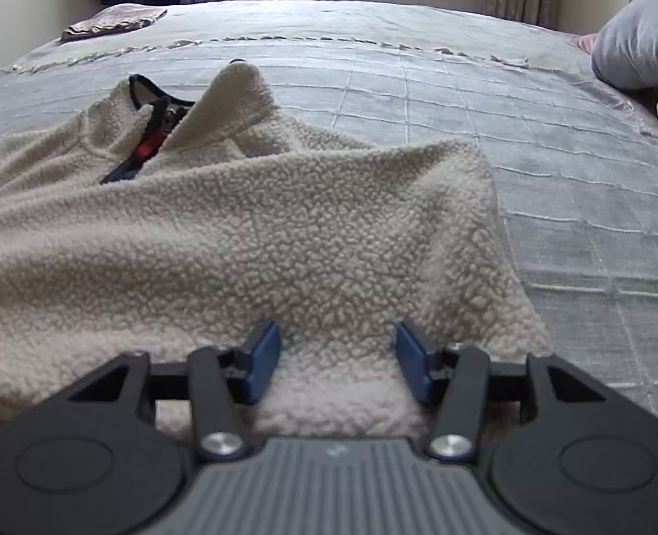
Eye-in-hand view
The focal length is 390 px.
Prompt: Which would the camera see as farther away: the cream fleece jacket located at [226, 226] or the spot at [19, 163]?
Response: The spot at [19, 163] is more distant.

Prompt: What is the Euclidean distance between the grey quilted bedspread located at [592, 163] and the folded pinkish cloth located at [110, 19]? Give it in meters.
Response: Looks like 1.279 metres.

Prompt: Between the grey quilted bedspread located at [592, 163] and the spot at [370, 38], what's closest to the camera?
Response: The grey quilted bedspread located at [592, 163] is nearer.

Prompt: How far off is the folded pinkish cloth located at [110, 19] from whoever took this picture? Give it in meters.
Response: Close to 0.875 metres.

